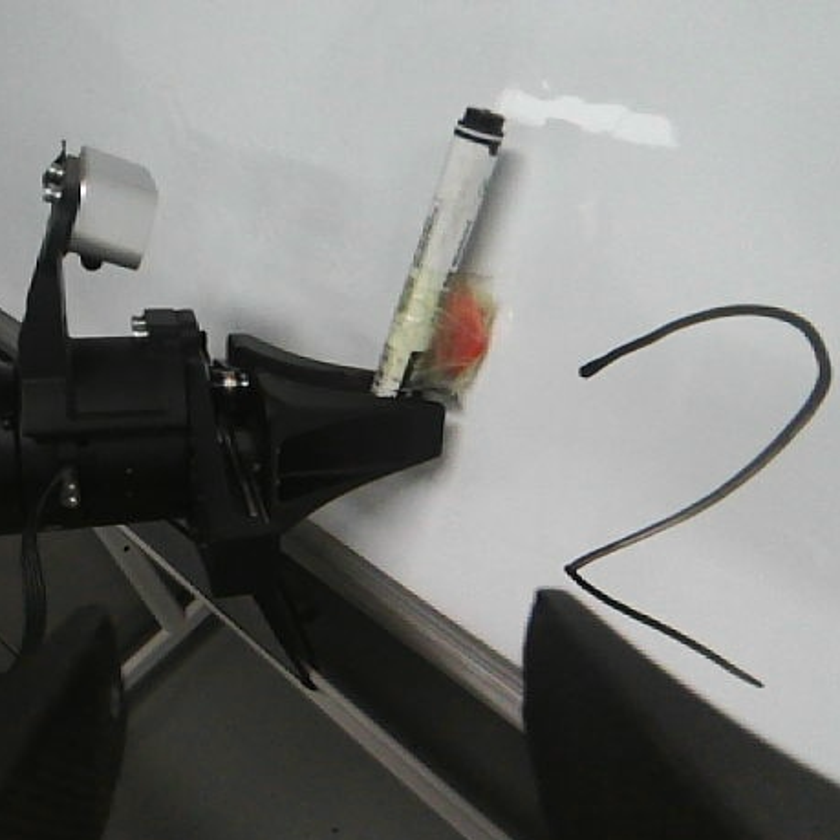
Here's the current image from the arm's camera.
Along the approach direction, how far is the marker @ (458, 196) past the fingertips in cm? 19.5
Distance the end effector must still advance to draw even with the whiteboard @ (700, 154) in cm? 16.2
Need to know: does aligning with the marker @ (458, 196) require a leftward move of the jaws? no
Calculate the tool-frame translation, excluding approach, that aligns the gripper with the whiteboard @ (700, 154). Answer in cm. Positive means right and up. 10.7, 5.2
